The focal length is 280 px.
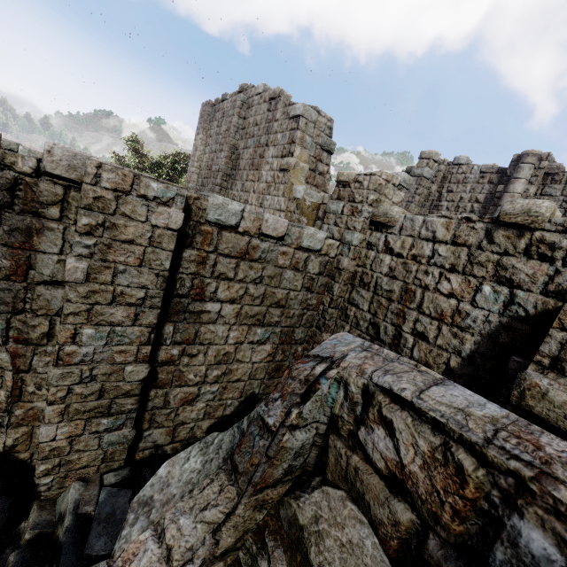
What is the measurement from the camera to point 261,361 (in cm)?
686

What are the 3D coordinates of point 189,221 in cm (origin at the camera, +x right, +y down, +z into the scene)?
(-163, -106, 488)

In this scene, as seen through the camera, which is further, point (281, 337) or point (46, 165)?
point (281, 337)

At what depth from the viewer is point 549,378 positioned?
3.47 meters

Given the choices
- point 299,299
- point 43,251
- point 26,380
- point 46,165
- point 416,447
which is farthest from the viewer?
point 299,299

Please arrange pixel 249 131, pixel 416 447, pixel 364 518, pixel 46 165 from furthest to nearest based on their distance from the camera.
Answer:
pixel 249 131, pixel 46 165, pixel 364 518, pixel 416 447

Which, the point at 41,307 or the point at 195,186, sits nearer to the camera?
the point at 41,307

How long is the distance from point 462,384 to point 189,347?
5051mm

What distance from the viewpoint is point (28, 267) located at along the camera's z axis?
3900mm

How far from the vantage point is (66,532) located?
4.09m

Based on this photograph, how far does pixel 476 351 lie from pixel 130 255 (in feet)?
19.0

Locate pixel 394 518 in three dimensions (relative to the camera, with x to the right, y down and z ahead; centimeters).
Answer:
(39, 83, 100)

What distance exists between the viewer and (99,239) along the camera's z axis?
3.95 meters

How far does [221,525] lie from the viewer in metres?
1.17

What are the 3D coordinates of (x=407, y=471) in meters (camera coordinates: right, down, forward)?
(0.43, 0.65, 0.98)

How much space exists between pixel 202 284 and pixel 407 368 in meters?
4.69

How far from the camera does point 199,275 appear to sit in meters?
5.30

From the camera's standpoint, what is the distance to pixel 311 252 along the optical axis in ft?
21.8

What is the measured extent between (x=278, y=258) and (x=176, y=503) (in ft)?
16.7

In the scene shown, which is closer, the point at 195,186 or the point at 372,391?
the point at 372,391

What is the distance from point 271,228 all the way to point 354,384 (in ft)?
16.0

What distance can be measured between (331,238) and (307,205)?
205 centimetres

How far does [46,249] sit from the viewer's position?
12.9 feet
